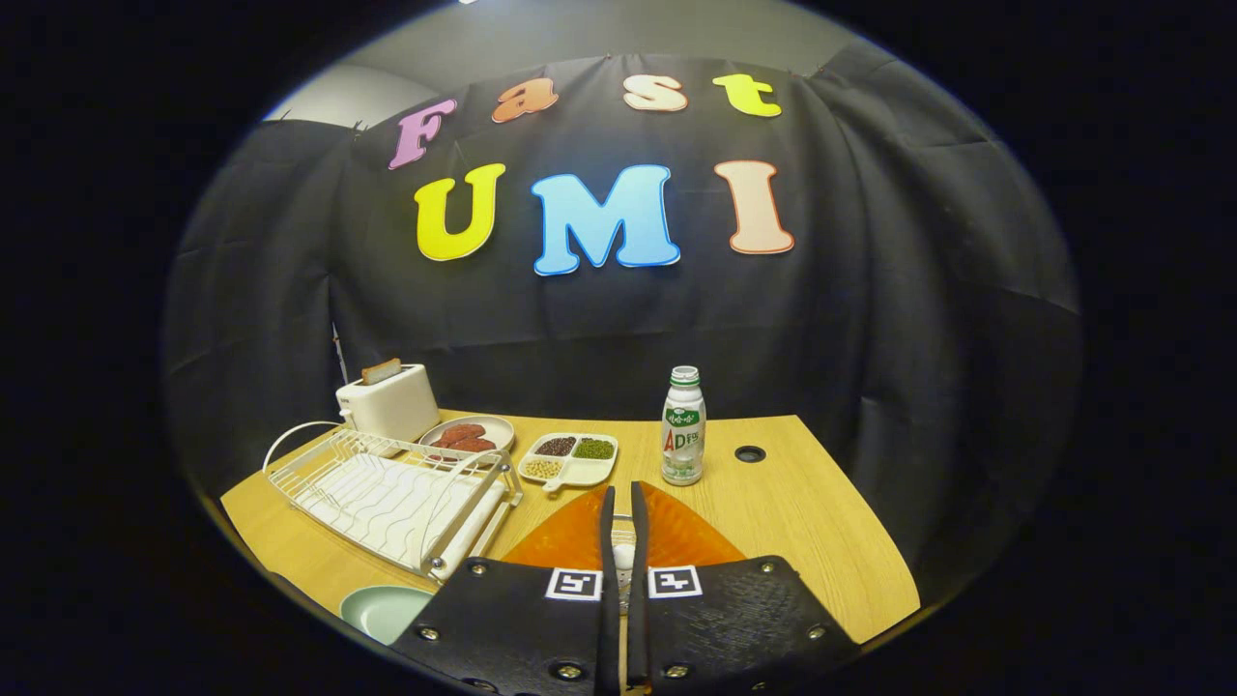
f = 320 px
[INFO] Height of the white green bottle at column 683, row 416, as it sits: 7.8 inches
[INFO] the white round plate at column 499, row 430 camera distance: 23.9 inches
